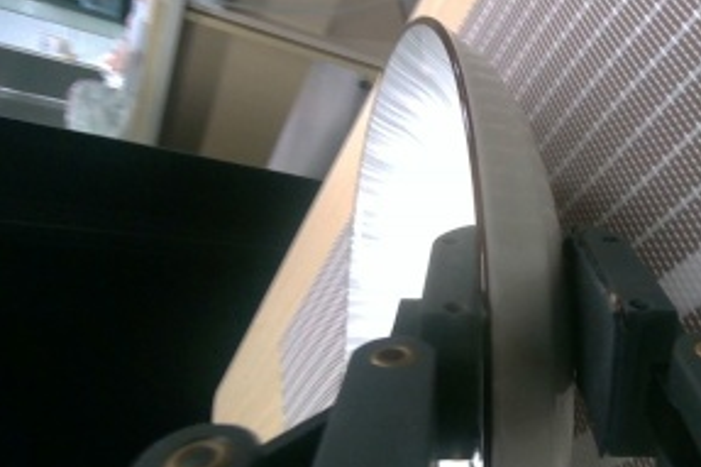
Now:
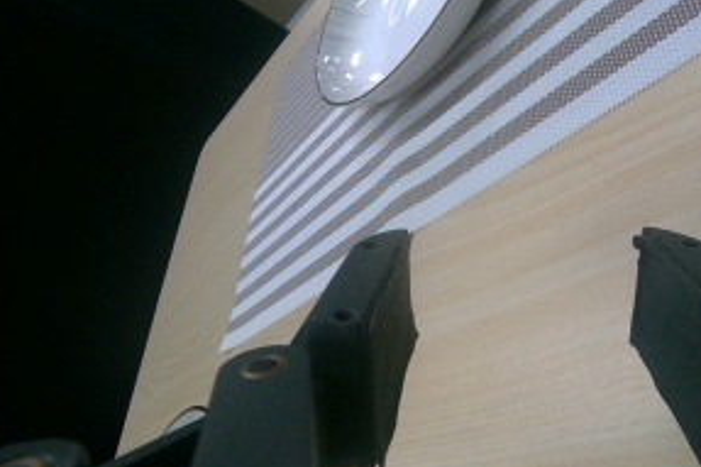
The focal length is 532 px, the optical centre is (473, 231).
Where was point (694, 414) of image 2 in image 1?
on the gripper
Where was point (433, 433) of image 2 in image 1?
out of view
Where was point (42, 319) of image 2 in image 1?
out of view
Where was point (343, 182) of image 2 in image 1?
out of view
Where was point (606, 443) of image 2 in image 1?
out of view
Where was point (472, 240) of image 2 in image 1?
out of view
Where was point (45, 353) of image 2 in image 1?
out of view
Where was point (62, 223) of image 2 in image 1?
[95, 457]
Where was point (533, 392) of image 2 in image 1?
out of view
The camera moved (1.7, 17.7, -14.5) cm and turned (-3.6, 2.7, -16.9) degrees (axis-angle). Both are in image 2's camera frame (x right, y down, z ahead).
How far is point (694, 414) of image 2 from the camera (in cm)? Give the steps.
In image 1: it moves with the camera, so can't triangulate
Depth ≈ 7.7 cm
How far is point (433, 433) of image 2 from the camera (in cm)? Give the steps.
In image 1: out of view, so can't triangulate
Depth ≈ 20.6 cm
